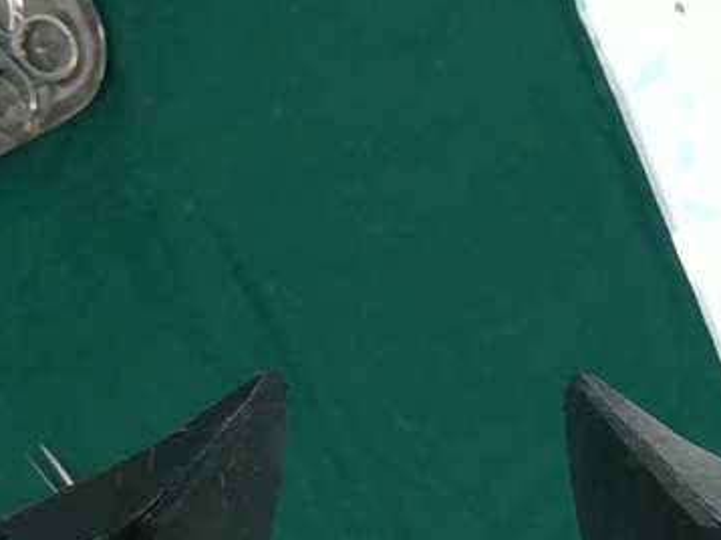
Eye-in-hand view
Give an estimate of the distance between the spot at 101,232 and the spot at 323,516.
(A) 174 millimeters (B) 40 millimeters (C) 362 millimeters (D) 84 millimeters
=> A
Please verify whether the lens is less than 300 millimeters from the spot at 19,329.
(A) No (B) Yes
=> A
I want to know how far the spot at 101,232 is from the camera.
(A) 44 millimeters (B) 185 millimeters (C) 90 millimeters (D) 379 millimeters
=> D
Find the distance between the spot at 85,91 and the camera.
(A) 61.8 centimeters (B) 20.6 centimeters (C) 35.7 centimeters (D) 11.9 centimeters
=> C
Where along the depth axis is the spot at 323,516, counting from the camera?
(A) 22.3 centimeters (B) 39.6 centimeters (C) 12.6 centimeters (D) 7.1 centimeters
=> B
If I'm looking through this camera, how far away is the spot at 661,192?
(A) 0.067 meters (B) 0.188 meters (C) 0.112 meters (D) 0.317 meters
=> D
